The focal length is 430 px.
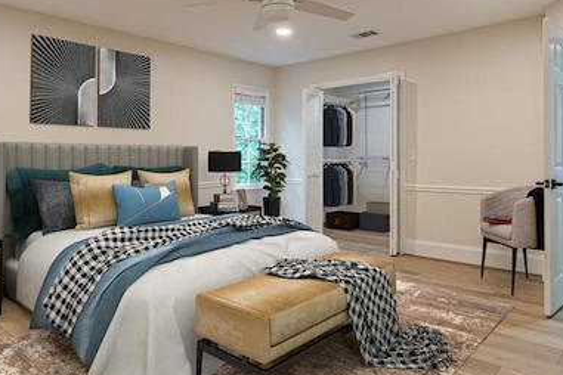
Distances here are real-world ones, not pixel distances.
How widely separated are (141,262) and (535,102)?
162 inches

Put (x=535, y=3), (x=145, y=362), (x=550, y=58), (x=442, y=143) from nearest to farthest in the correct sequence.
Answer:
(x=145, y=362), (x=550, y=58), (x=535, y=3), (x=442, y=143)

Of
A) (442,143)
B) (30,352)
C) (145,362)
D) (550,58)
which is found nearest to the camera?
(145,362)

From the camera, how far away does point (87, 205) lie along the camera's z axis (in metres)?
3.58

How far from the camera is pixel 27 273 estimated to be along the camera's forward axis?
3308 mm

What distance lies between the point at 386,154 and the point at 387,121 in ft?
1.79

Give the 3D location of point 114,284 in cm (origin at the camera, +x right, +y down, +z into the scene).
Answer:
(-91, 51, 238)

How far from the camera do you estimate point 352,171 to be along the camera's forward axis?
297 inches

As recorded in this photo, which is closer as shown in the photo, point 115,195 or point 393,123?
point 115,195

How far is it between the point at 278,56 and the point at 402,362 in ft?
14.5

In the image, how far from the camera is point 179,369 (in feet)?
7.55

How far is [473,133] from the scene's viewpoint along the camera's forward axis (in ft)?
16.1

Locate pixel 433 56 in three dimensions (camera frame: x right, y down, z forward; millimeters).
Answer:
(1821, -1584, 5104)

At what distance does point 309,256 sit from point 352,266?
48 cm

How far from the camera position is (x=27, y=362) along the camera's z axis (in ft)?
8.56

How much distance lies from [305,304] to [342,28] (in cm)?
335

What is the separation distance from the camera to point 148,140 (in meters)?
5.03

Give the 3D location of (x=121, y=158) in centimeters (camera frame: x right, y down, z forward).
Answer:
(-173, -32, 459)

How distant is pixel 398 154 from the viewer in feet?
17.9

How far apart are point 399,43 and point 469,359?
3808 mm

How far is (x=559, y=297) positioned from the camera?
11.9ft

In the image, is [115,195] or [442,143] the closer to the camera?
[115,195]
